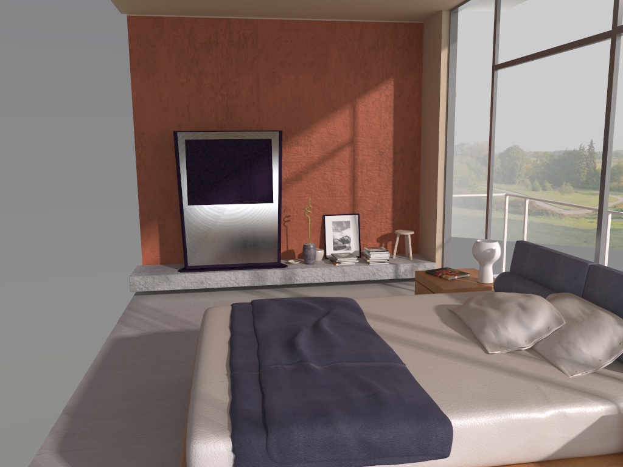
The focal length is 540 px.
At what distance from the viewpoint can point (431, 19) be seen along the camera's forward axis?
6.35 metres

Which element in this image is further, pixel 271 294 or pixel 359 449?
pixel 271 294

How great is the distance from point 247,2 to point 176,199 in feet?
7.80

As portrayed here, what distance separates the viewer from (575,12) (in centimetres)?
2001

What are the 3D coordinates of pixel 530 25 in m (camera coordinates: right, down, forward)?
(8.45, -8.05, 20.85)

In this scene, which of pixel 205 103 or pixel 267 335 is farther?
pixel 205 103

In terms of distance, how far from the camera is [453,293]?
406 cm

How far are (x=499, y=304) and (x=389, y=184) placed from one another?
12.5 ft

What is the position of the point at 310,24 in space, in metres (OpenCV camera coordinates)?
(-0.01, -2.47, 6.39)

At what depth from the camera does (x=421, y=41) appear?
6.63 meters

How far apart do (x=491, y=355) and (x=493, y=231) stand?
2093 centimetres

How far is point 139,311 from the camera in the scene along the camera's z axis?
5.59m

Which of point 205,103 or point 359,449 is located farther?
point 205,103

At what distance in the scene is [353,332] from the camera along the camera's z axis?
10.3ft

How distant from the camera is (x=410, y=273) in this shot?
6.46 m

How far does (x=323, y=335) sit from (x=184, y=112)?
163 inches

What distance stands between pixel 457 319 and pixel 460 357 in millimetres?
647

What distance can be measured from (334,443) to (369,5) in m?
4.95

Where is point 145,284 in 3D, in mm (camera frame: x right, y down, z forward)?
(-1848, 571, 5993)

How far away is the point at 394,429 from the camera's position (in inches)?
84.7

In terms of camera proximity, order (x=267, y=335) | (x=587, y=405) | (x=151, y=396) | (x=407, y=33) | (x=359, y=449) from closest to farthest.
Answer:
(x=359, y=449) → (x=587, y=405) → (x=267, y=335) → (x=151, y=396) → (x=407, y=33)

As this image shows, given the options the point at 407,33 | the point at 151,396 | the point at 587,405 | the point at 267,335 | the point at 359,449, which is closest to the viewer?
the point at 359,449

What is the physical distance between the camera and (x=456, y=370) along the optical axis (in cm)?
268
